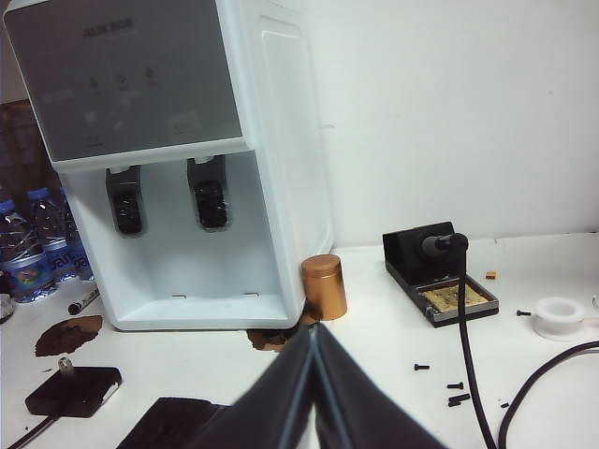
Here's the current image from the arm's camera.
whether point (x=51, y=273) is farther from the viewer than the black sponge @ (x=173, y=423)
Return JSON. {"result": true}
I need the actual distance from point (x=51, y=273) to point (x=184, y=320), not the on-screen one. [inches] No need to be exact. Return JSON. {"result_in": 14}
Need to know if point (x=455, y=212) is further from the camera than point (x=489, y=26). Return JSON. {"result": true}
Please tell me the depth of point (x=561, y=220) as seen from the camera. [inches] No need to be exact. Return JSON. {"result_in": 24}
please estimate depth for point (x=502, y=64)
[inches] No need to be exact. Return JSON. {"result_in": 22}
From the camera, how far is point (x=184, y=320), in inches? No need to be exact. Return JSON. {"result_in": 20}
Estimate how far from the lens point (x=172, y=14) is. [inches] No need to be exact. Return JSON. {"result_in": 14}
